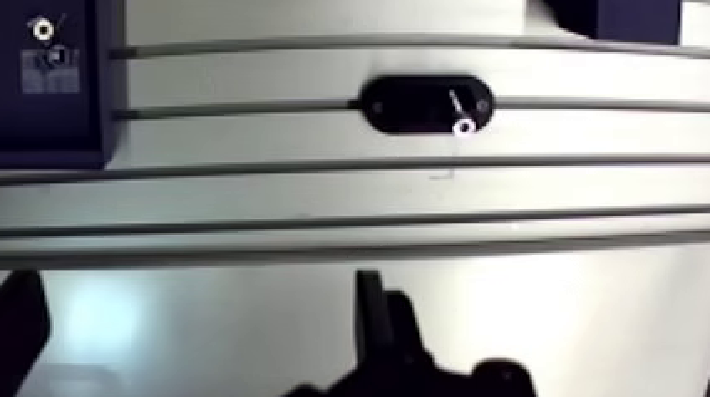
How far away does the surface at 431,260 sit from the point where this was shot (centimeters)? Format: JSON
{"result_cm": 54.4}
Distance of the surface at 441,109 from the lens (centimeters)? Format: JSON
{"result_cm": 49.2}
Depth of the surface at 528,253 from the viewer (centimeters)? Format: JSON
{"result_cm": 55.5}
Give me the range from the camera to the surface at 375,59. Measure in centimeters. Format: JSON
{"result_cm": 49.0}
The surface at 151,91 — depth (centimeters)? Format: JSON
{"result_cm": 48.1}
